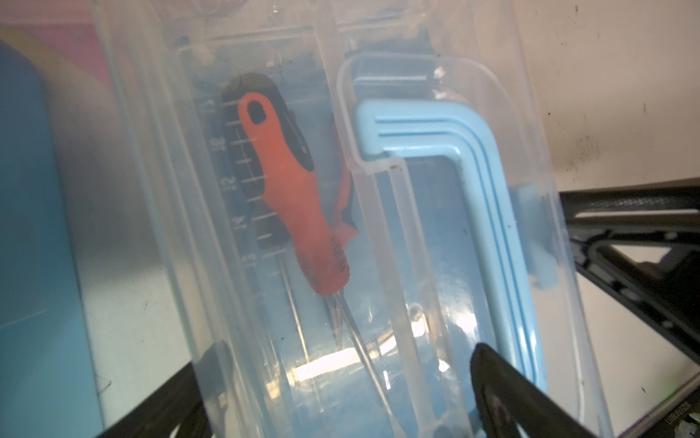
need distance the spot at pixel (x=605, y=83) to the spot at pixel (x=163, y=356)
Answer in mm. About 497 mm apart.
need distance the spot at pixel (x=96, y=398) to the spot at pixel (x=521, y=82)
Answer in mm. About 427 mm apart.
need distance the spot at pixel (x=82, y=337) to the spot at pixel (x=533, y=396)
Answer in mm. About 237 mm apart.
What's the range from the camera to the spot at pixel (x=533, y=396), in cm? About 6.8 cm.
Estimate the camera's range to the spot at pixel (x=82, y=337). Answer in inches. About 6.1 in from the camera.
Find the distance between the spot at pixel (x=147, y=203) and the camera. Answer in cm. 16.7 cm.
